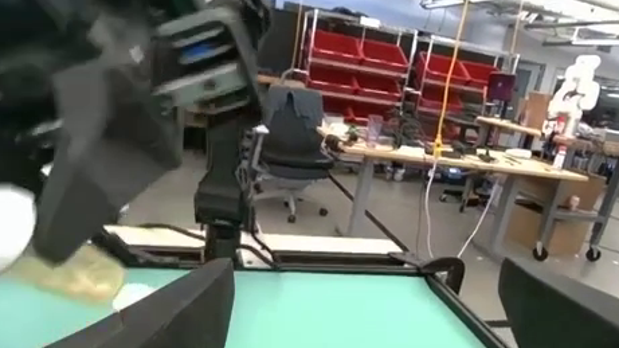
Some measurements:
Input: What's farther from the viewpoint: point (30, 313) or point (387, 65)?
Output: Point (387, 65)
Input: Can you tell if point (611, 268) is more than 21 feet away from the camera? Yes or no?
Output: No
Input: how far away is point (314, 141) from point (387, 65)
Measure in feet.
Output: 5.6 feet
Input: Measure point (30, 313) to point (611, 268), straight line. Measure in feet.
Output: 13.1 feet
